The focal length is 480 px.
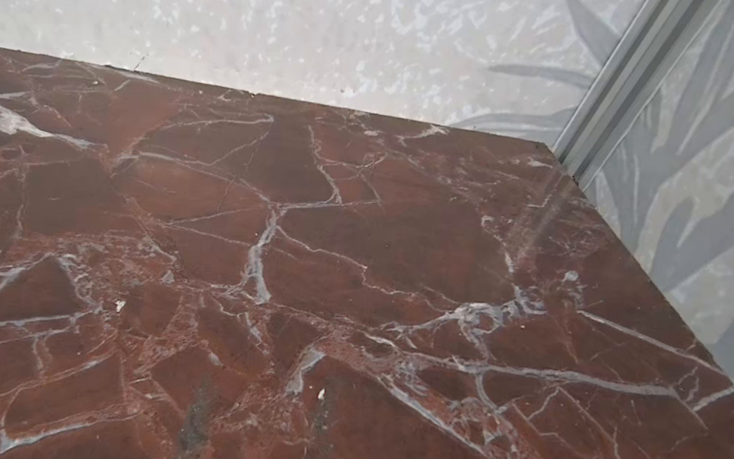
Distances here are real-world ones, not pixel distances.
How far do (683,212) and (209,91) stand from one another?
0.38 meters

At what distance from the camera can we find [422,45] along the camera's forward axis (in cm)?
45.6

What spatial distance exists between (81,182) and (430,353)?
0.711 ft

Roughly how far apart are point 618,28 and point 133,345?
0.47 m

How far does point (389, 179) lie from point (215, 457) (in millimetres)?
240

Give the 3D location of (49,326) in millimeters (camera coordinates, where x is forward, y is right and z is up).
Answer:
(186, -139, -39)

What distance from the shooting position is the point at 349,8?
1.397 ft

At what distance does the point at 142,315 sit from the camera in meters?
0.21

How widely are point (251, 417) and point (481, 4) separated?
1.245 feet

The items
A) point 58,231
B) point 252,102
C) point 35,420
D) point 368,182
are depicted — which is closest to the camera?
point 35,420

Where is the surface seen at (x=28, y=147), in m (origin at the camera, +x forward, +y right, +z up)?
(0.269, -0.208, 0.049)

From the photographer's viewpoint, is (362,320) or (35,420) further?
(362,320)

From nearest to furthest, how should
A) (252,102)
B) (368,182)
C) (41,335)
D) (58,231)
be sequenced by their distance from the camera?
1. (41,335)
2. (58,231)
3. (368,182)
4. (252,102)

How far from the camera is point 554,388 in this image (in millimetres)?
265

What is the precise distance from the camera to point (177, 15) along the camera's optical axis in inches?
15.54

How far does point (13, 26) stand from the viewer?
0.37 meters

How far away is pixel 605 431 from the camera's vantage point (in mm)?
255

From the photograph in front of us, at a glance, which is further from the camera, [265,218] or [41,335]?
[265,218]

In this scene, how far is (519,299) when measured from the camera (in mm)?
313

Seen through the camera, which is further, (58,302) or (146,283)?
(146,283)

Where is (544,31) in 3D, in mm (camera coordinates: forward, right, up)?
(473, 141, 153)

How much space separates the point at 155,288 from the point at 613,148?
44.0 cm

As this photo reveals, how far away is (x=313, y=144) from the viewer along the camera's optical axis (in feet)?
1.24
